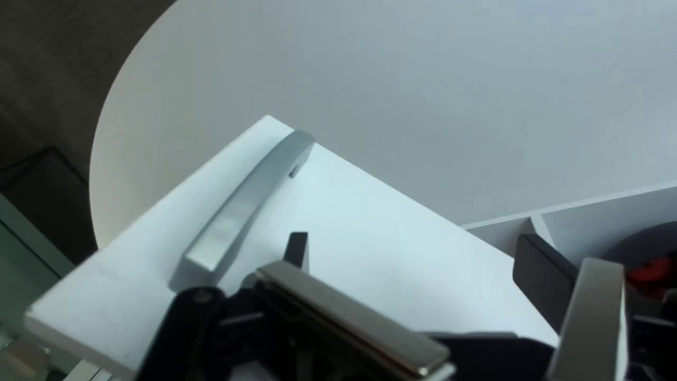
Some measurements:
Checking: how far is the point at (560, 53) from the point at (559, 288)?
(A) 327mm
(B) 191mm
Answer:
A
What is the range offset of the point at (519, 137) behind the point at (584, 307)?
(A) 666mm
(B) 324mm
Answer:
B
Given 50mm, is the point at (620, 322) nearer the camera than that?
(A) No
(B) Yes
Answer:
A
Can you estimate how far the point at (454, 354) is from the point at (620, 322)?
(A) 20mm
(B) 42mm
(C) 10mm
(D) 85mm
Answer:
B
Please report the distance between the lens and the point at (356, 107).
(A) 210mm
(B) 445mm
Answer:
B
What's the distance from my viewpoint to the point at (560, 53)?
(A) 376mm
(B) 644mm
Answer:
A
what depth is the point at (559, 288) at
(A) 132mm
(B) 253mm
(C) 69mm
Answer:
A
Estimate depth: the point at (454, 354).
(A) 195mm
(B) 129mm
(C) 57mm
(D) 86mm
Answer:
D
